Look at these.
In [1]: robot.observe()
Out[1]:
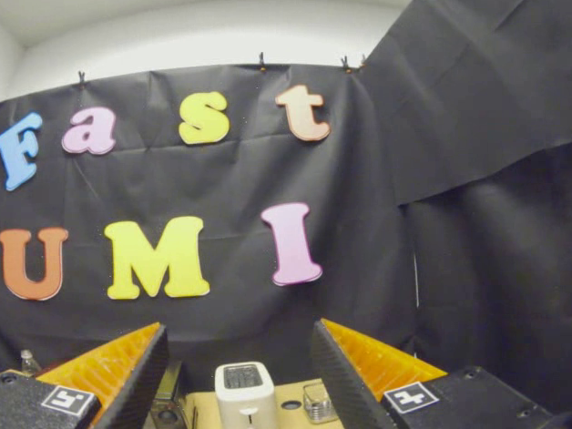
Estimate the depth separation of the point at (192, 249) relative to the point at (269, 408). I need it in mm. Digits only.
454

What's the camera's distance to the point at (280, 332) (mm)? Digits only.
969

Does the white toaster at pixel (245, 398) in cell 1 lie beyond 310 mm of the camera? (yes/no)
yes

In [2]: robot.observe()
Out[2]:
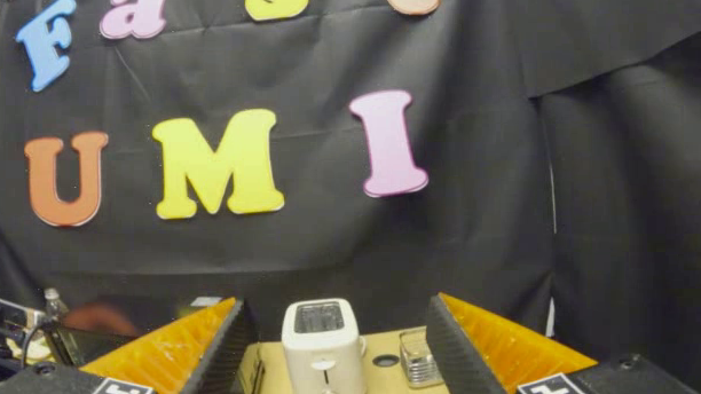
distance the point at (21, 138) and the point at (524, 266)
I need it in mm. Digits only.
1717

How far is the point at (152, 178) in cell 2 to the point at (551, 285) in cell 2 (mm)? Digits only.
1260

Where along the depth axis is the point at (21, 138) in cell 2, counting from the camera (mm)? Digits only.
872

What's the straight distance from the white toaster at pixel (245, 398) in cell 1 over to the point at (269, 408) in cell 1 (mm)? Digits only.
68

